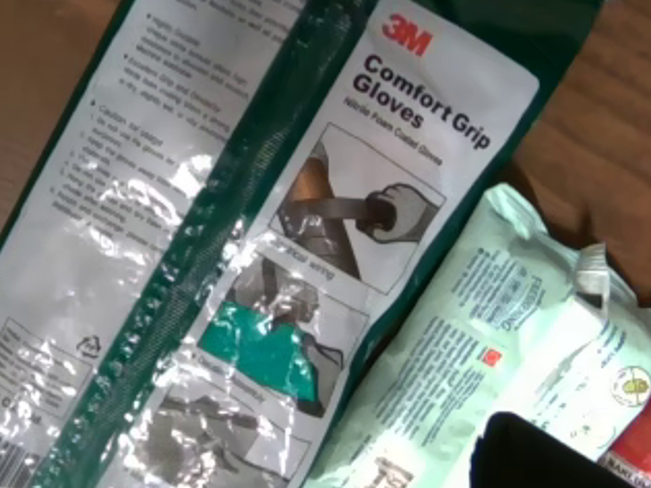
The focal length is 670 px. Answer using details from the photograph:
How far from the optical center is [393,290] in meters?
0.228

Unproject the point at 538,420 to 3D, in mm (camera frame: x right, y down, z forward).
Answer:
(68, 58, 239)

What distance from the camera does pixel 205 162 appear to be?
21.4 cm

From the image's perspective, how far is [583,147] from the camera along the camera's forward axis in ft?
0.815

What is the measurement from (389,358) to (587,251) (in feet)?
0.242

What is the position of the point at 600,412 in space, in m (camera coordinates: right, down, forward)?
(0.086, 0.053, 0.237)

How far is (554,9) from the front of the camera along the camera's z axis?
0.760 ft

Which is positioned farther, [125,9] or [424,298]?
[424,298]

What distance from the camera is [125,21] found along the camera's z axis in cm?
21.1

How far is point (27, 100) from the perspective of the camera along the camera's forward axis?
0.217 m

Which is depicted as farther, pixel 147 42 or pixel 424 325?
pixel 424 325

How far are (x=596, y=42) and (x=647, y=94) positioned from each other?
0.025 metres

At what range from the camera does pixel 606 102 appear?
0.247 metres

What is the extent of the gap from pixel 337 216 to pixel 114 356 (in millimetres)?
88

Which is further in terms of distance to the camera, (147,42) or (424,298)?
(424,298)

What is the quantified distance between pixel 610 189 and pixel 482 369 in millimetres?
79

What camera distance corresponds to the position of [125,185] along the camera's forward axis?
21.4 cm

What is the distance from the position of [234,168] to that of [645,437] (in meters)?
0.157

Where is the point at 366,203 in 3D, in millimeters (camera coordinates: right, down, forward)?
(12, -13, 221)

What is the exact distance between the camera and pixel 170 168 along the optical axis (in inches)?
8.42

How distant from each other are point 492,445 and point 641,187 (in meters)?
0.184
